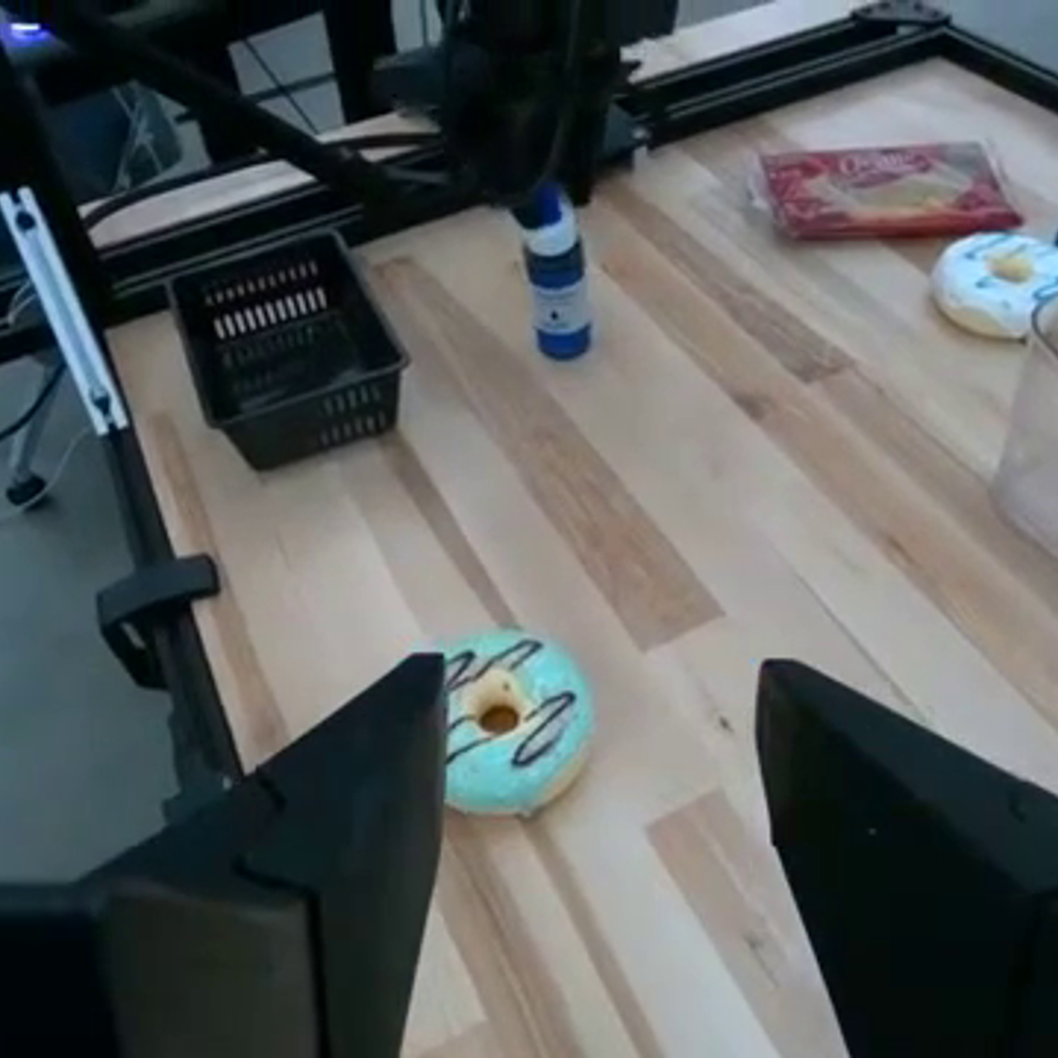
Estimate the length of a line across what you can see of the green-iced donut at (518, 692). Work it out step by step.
Actual size ≈ 7.8 cm
Opposite edges: (518, 633), (518, 812)
Size in the image = 812 − 633 = 179 px
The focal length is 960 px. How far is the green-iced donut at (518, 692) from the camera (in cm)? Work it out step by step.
Distance = focal length × actual size ÷ size in the image = 960 × 7.8 ÷ 179 = 41.8 cm
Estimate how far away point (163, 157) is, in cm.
176.7
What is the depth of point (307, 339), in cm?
61.8
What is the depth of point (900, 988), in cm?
7.5
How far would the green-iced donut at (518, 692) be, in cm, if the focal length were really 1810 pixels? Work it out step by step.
Distance = focal length × actual size ÷ size in the image = 1810 × 7.8 ÷ 179 = 78.9 cm
